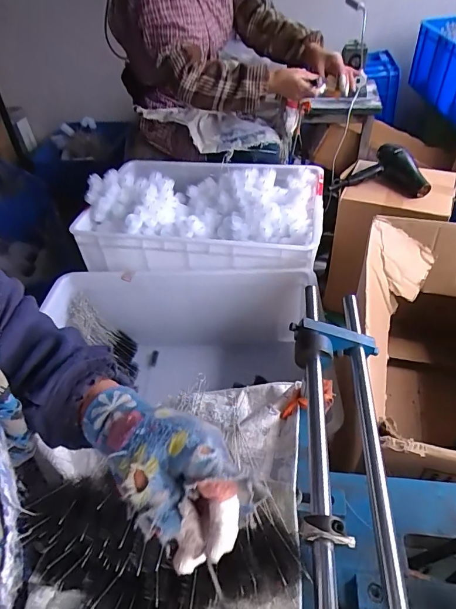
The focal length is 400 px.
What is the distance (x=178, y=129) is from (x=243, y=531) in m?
1.228

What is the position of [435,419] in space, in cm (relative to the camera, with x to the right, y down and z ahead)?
(43.0, 23.7, 82.9)

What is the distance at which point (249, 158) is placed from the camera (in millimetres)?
1235

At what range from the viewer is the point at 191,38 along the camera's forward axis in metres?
1.025

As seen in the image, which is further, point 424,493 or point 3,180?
point 3,180

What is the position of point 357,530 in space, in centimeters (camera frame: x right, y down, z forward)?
(12.7, 22.1, 39.2)

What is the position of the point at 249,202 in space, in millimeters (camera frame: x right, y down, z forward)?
(56, -261, 1021)

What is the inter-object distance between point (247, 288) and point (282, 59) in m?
0.809

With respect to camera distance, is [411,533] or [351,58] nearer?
[411,533]

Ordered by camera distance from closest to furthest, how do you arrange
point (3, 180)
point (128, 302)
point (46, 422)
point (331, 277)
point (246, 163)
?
point (46, 422)
point (128, 302)
point (246, 163)
point (331, 277)
point (3, 180)

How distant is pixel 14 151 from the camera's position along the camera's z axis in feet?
8.093

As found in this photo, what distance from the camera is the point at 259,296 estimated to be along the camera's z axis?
0.958 m

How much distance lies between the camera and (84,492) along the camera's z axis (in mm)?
357

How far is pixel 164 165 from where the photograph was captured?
1.270 metres

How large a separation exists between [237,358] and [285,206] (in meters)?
0.408

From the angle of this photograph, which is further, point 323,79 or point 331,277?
point 331,277

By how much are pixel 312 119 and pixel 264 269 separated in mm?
705

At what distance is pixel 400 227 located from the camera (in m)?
0.841

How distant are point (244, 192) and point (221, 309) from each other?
1.031 feet

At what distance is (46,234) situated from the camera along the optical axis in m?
1.714

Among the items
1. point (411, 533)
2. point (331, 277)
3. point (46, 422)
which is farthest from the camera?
point (331, 277)

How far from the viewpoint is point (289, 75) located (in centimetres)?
105.6

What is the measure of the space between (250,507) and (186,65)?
1.110 meters
